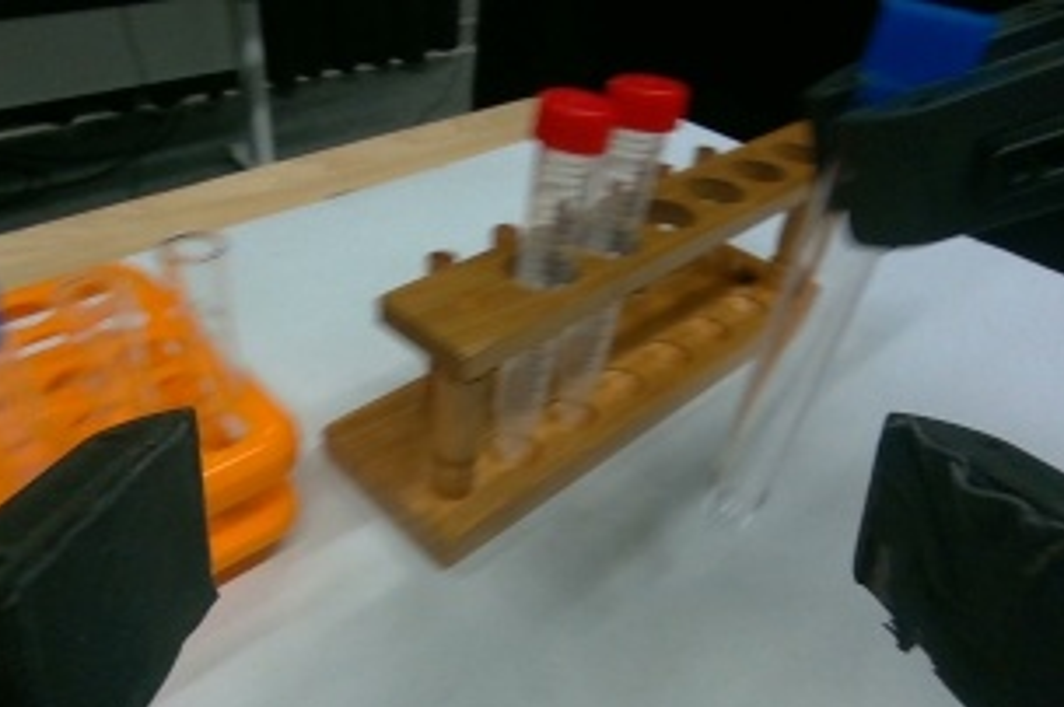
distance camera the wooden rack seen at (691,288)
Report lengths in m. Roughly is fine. 0.35
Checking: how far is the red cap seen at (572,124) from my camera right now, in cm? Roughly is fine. 19
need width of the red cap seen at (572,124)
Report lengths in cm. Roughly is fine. 2
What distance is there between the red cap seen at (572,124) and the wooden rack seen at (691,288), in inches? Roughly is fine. 7
